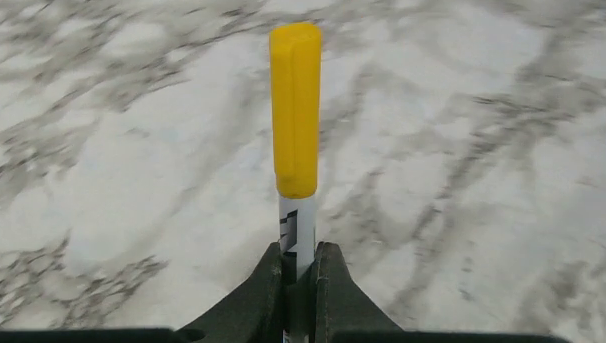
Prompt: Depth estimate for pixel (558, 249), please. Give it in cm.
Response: Looks like 31.7 centimetres.

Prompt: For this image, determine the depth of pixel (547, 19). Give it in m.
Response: Looks like 0.379 metres.

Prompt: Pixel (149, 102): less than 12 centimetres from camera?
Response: No.

